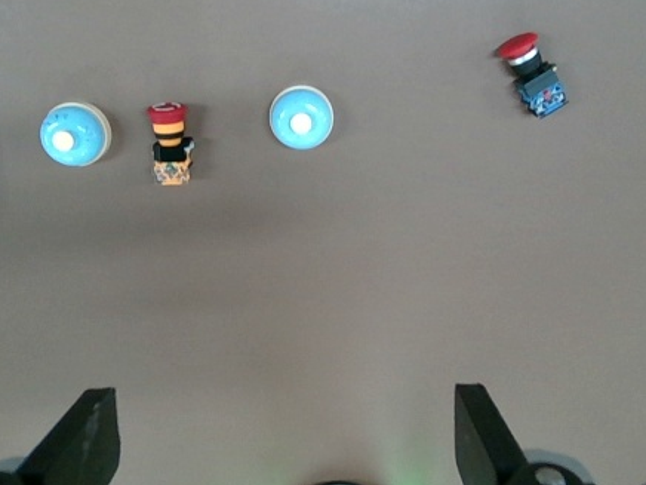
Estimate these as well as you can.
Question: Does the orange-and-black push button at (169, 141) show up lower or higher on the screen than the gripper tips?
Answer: higher

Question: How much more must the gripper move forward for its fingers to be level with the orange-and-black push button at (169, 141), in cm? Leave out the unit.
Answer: 40.6

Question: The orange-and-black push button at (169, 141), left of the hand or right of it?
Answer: left

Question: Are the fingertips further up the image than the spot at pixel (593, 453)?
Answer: yes

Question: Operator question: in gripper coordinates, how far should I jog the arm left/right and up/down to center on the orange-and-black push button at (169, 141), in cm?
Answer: 13.5 to the left / 5.8 up

